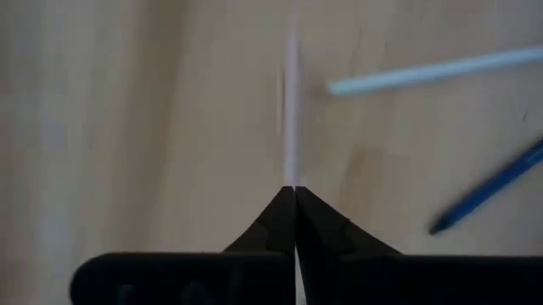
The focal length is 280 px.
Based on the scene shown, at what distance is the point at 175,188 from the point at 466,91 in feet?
0.59

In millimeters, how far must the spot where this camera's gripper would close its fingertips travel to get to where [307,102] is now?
71

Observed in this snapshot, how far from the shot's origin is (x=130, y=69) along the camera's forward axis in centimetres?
16.1

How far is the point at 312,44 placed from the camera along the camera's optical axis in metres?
0.15

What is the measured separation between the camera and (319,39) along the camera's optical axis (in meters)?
0.15

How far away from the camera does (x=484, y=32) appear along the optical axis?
146mm

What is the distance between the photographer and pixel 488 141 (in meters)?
0.16

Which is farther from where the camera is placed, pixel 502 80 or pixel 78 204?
pixel 78 204

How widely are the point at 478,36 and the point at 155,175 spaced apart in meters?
0.20

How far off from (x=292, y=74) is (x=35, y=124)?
0.535 ft

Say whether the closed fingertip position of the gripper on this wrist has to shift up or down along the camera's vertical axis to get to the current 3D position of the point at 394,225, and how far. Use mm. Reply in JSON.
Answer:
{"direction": "down", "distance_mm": 25}

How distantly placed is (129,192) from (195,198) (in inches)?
1.72

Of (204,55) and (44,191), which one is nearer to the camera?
(204,55)

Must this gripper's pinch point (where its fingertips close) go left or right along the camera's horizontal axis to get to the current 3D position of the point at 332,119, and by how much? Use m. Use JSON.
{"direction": "right", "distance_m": 0.024}

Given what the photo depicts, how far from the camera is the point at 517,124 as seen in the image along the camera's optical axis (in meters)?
0.15

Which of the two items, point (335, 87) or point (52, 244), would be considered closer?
point (335, 87)

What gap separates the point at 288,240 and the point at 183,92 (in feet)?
0.41

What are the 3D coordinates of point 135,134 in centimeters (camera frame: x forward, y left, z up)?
(16.8, 8.5, 1.3)

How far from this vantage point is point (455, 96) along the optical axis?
0.15m

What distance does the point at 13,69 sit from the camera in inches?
6.47

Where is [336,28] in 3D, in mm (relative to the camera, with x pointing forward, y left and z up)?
(150, -35, 69)

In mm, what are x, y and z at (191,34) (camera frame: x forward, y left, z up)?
(155, 46, 68)

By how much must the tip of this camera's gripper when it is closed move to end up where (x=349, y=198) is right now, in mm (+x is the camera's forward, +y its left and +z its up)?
(59, -37, -8)

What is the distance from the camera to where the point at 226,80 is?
0.522 ft

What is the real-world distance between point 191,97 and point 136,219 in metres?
0.09
